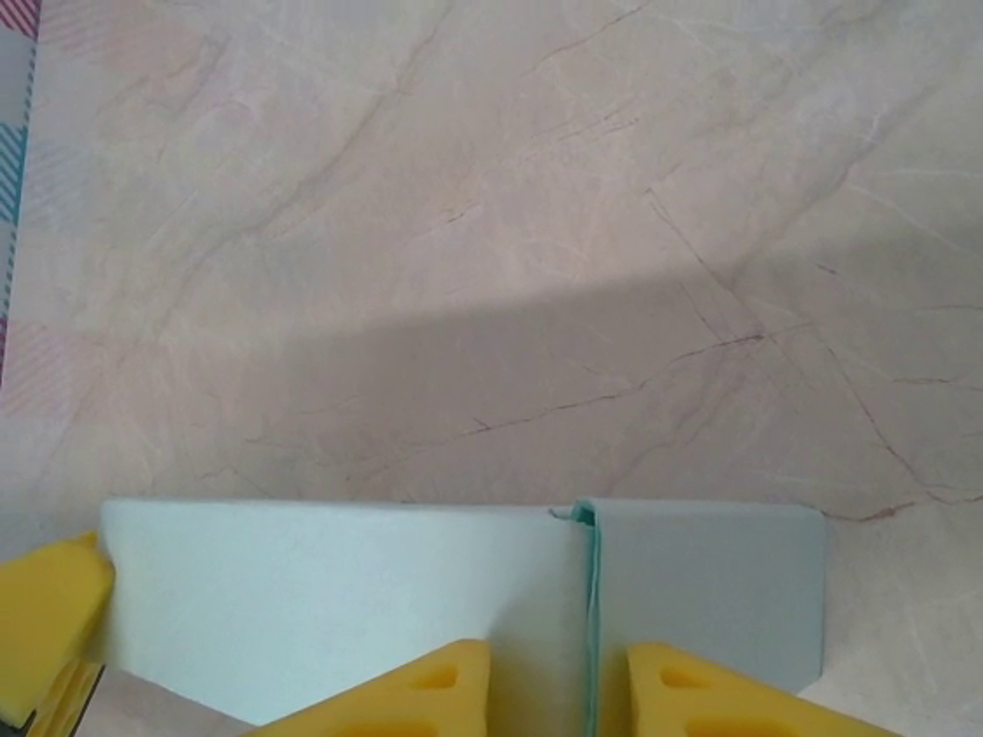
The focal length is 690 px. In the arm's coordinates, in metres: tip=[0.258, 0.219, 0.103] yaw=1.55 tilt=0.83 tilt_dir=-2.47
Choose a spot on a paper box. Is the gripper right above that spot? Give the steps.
Paper box: at (332, 585)
Spot straight below the gripper: (561, 680)
Error right in the picture: about -0.043 m
Error up in the picture: about 0.011 m
Picture right, in the arm's axes = (cos(yaw), sin(yaw)) = (cos(1.55), sin(1.55)) = (0.021, 1.000)
Picture up, in the arm's axes = (-sin(yaw), cos(yaw)) = (-1.000, 0.021)
Move = error right * picture right + error up * picture up = -0.043 * (0.021, 1.000) + 0.011 * (-1.000, 0.021) = (-0.012, -0.043) m
Goal = tip + move = (0.258, 0.219) + (-0.012, -0.043) = (0.246, 0.176) m
Length of the move = sqrt((-0.012)^2 + (-0.043)^2) = 0.045 m
Lined up (within 0.02 m)? 0.045 >= 0.02, so no
